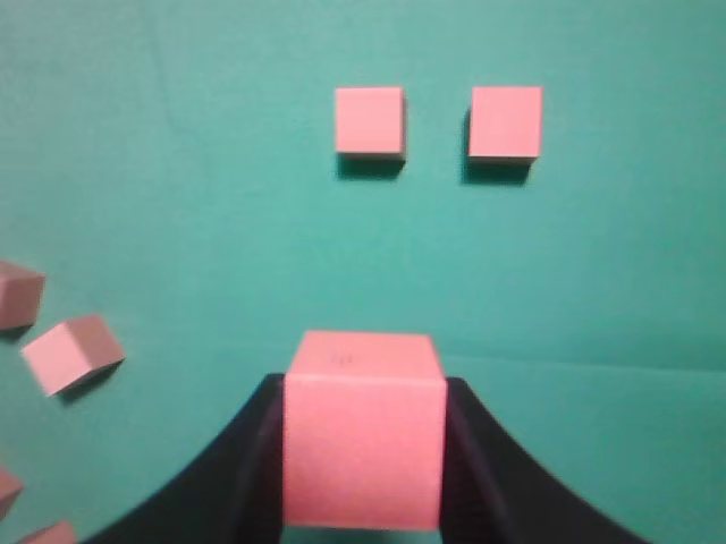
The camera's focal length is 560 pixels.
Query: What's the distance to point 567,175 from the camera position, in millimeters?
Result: approx. 270 mm
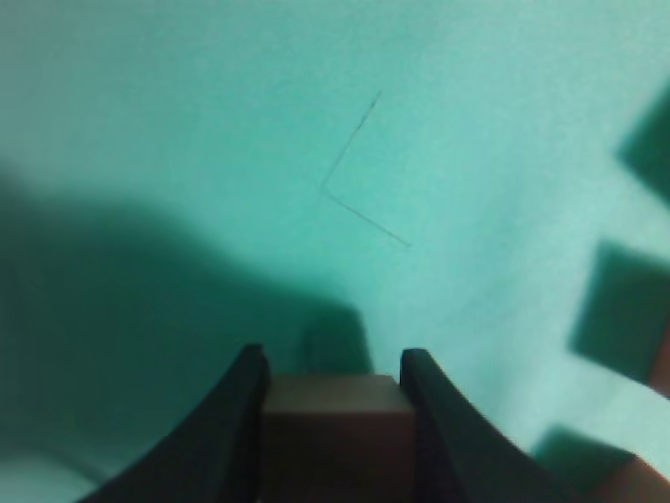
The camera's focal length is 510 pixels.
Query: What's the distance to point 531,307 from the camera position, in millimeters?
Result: approx. 137 mm
